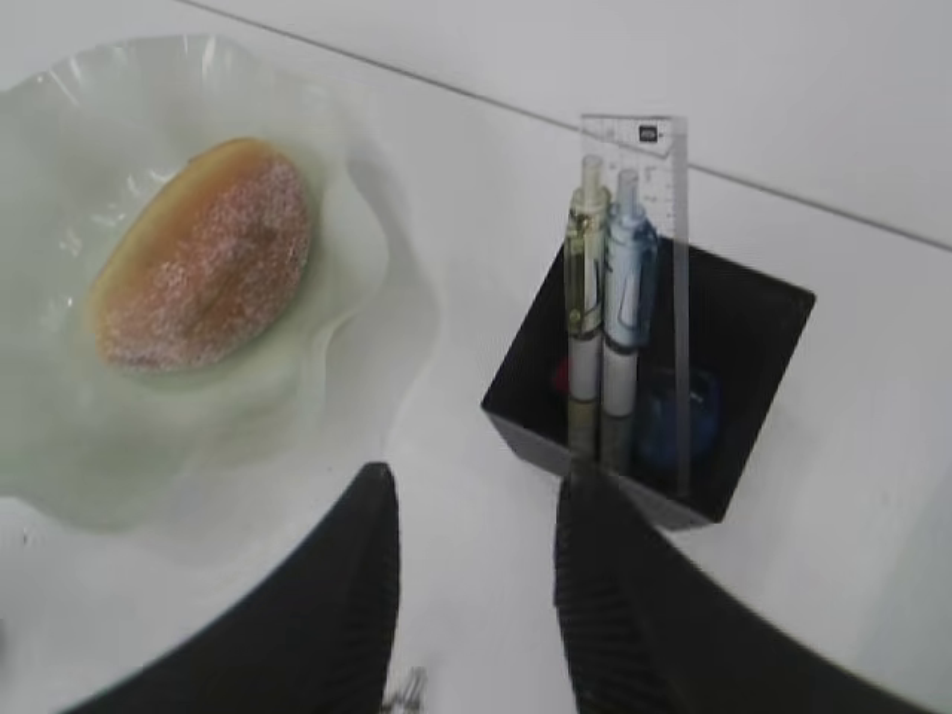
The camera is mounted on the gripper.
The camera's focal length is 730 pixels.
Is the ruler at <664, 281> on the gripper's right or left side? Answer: Right
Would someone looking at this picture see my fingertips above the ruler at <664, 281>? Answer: No
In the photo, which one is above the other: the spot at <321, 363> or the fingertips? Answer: The spot at <321, 363>
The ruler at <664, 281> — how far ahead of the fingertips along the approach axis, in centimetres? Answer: 11.1 centimetres
